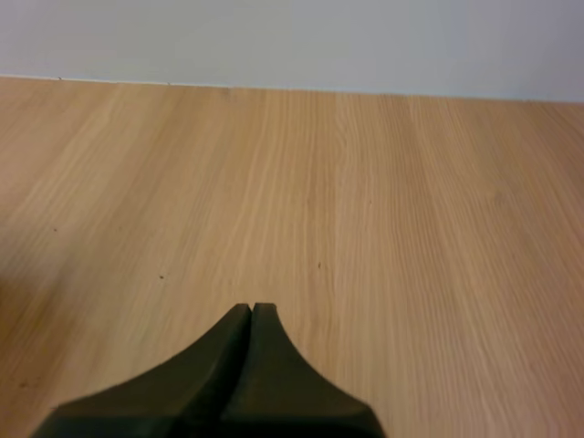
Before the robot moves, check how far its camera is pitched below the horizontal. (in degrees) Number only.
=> 49
